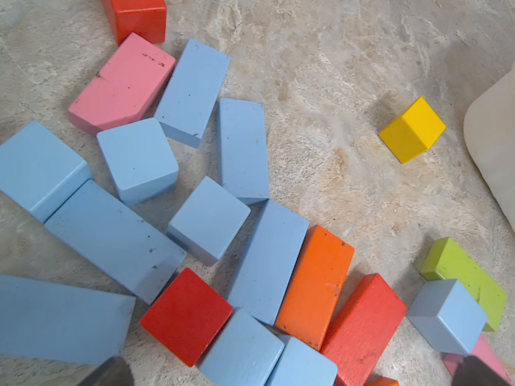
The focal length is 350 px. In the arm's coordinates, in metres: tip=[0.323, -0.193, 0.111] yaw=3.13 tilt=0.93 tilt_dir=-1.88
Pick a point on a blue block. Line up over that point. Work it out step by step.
Blue block: at (94, 224)
Where the gripper would land: (240, 353)
Error right in the picture ≈ -0.069 m
Error up in the picture ≈ 0.052 m
Picture right, in the arm's axes = (cos(yaw), sin(yaw)) = (cos(3.13), sin(3.13)) = (-1.000, 0.012)
Picture up, in the arm's axes = (-sin(yaw), cos(yaw)) = (-0.012, -1.000)
Move = error right × picture right + error up × picture up = -0.069 × (-1.000, 0.012) + 0.052 × (-0.012, -1.000) = (0.068, -0.053) m
New position = tip + move = (0.323, -0.193) + (0.068, -0.053) = (0.391, -0.246) m
Distance to move = √(0.068² + (-0.053)²) = 0.086 m
Lined up before moving (within 0.02 m)? 0.086 ≥ 0.02, so no
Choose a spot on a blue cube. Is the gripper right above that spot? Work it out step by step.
Blue cube: at (208, 220)
Where the gripper would land: (240, 353)
Error right in the picture ≈ -0.019 m
Error up in the picture ≈ 0.055 m
Picture right, in the arm's axes = (cos(yaw), sin(yaw)) = (cos(3.13), sin(3.13)) = (-1.000, 0.012)
Picture up, in the arm's axes = (-sin(yaw), cos(yaw)) = (-0.012, -1.000)
Move = error right × picture right + error up × picture up = -0.019 × (-1.000, 0.012) + 0.055 × (-0.012, -1.000) = (0.018, -0.055) m
New position = tip + move = (0.323, -0.193) + (0.018, -0.055) = (0.341, -0.248) m
Distance to move = √(0.018² + (-0.055)²) = 0.058 m
Lined up (within 0.02 m)? 0.058 ≥ 0.02, so no
